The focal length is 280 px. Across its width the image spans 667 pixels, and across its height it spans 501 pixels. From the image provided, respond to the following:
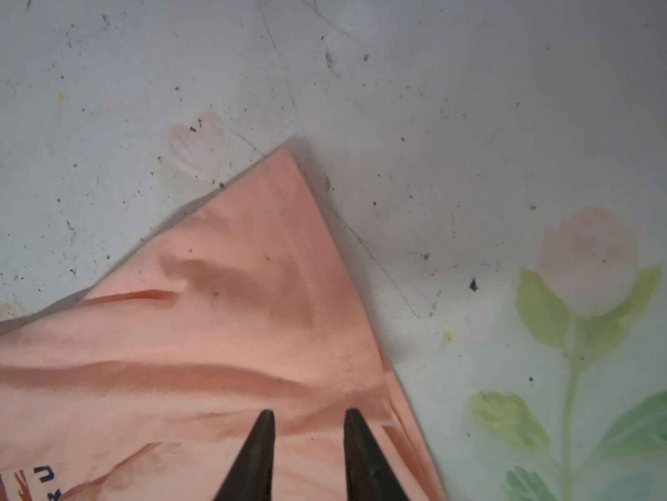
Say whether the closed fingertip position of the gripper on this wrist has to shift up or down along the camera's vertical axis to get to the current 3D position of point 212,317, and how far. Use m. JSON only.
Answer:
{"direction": "up", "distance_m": 0.024}

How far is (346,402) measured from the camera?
14.4cm

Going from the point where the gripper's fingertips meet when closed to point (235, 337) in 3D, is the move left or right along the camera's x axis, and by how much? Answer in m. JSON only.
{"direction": "left", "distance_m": 0.040}

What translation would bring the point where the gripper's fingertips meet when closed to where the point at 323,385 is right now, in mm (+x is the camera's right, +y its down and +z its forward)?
(3, 11, 52)

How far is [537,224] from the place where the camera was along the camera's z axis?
140 mm

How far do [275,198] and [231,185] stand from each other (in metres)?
0.024

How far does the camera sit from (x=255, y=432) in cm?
7.6

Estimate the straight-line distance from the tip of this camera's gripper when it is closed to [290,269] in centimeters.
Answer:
6.6

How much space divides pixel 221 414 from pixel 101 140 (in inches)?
6.22

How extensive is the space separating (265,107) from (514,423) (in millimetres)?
197

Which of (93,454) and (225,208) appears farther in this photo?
(93,454)

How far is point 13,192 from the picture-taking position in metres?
0.156

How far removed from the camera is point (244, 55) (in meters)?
0.142

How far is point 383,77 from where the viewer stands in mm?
139

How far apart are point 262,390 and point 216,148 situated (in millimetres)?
122

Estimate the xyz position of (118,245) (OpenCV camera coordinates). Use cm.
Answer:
(-12.6, -0.3, 15.4)

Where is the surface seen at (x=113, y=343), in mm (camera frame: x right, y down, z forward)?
(-120, 47, 140)

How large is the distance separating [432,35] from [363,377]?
0.155 m

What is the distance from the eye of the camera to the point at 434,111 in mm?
139

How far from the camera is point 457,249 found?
14.3 cm

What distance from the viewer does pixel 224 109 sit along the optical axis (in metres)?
0.145

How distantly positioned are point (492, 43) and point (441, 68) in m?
0.022

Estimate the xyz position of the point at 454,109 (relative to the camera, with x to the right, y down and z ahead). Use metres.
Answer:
(0.055, -0.061, 0.138)

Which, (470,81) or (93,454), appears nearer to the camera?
(470,81)
